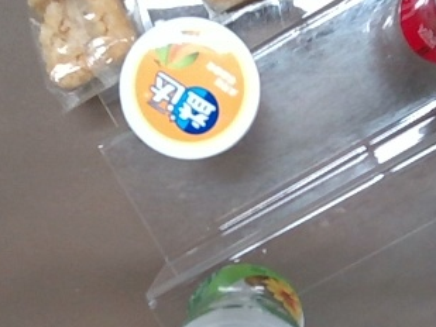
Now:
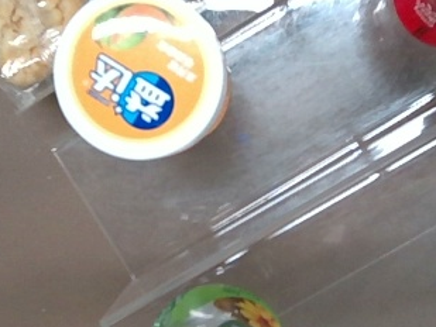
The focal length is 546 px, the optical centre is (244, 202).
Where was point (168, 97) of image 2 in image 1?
[214, 108]
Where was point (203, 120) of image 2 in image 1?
[242, 127]
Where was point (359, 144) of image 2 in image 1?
[366, 147]
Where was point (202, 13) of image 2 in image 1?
[230, 27]
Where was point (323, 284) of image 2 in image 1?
[336, 265]
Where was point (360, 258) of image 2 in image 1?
[367, 244]
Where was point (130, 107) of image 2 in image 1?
[182, 116]
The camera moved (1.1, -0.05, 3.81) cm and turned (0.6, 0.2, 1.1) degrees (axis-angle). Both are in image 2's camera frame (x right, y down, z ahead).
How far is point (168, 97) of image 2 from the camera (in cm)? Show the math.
Match in image 1: (214, 108)
Lens distortion: small
Without the rotation = (214, 108) rotated by (-0.6, -0.2, -1.1) degrees = (210, 114)
Parallax in x = 210 - 168 = 42 px
Pixels from centre = 210 - 244 = -34 px
Depth = (focal length * move right - pixels from centre * move ahead) / parallax = (546 * 1.1 - (-34) * 3.81) / 42 = (600.6 - (-129.54)) / 42 = 730.14 / 42 = 17.4 cm
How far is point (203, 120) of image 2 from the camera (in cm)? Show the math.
Match in image 1: (242, 127)
Lens distortion: small
Without the rotation = (242, 127) rotated by (-0.6, -0.2, -1.1) degrees = (239, 133)
Parallax in x = 239 - 203 = 36 px
Pixels from centre = 239 - 244 = -5 px
Depth = (focal length * move right - pixels from centre * move ahead) / parallax = (546 * 1.1 - (-5) * 3.81) / 36 = (600.6 - (-19.05)) / 36 = 619.65 / 36 = 17.2 cm
